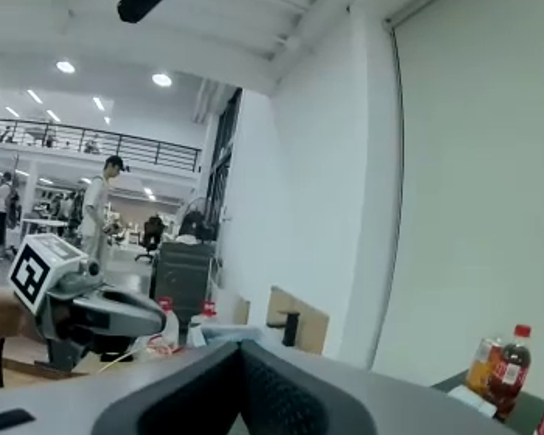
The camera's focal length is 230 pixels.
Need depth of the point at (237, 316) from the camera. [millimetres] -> It's 1793 mm away.
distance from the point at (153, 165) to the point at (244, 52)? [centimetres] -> That's roughly 437.7 cm.
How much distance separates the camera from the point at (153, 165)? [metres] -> Roughly 5.339 m from the viewpoint.
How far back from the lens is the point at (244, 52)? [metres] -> 1.895 m, roughly.
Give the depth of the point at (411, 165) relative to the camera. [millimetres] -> Maybe 944 mm.
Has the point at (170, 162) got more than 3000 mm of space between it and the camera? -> yes
